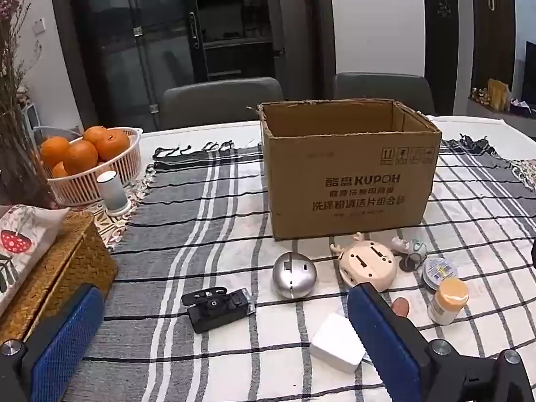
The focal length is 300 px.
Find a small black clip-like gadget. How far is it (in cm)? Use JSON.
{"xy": [214, 307], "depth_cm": 29.5}
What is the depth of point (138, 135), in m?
0.63
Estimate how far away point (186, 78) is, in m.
1.65
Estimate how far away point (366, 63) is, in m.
1.39
